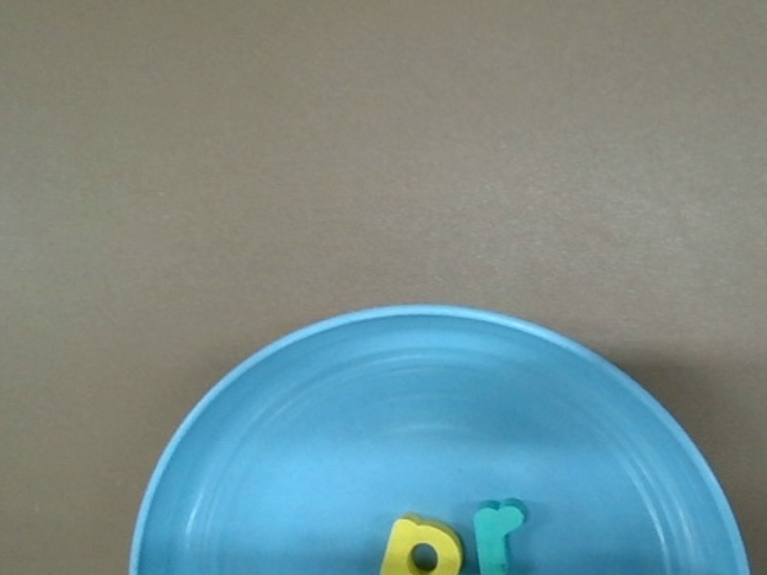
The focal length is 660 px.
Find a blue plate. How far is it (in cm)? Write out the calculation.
Pixel: (432, 410)
Opposite edges: (135, 539), (740, 539)
Span in the image = 740 - 135 = 605 px
Real span ≈ 19.0 cm
Depth = focal length × real span / span in the image = 660 × 19.0 / 605 = 20.7 cm
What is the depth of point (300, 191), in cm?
22.2
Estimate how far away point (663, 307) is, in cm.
21.1
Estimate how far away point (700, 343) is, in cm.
21.1
